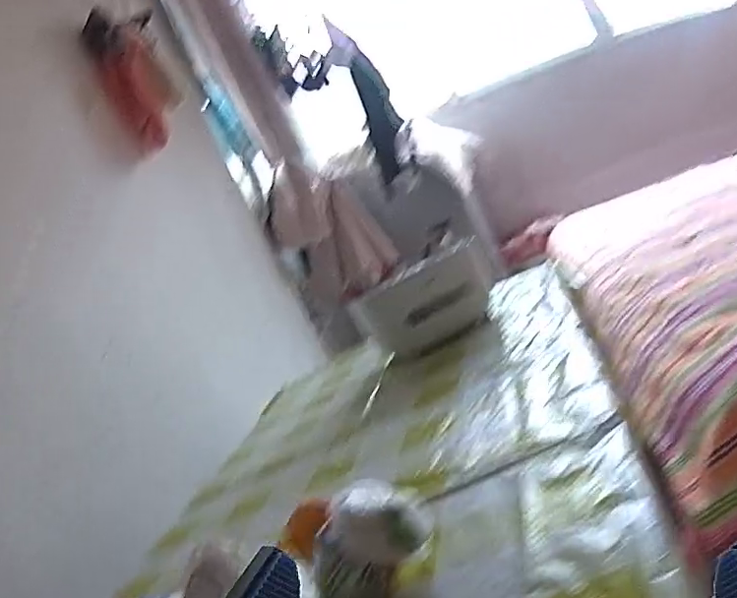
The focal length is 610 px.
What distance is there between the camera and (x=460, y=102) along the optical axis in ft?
8.955

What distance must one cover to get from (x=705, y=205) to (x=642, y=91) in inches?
75.80

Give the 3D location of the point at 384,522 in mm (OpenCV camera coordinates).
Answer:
(5, 105, 274)

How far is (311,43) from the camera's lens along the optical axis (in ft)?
6.553

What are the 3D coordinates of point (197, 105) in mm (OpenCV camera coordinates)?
(-558, -615, 1804)

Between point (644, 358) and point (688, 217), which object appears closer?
point (644, 358)

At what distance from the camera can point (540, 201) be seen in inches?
107.03

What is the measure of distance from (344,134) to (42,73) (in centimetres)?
141.2

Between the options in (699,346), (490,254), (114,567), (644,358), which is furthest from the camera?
(490,254)

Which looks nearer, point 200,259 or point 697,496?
point 697,496

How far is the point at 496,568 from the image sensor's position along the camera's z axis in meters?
0.291

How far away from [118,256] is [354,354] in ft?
1.766

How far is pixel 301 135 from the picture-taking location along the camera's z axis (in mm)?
2023

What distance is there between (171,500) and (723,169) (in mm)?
1370

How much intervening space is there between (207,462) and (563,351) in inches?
32.36

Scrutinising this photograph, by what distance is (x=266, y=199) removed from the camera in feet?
6.447

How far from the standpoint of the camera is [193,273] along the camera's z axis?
1428 millimetres

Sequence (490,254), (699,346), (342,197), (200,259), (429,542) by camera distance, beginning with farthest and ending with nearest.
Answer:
(490,254) → (342,197) → (200,259) → (699,346) → (429,542)

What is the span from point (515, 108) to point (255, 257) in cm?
153.4

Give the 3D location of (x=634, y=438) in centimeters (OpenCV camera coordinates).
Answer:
(16.7, 8.7, 35.1)

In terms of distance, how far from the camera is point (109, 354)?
1044mm

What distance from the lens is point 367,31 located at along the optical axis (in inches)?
108.97

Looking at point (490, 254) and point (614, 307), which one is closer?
point (614, 307)
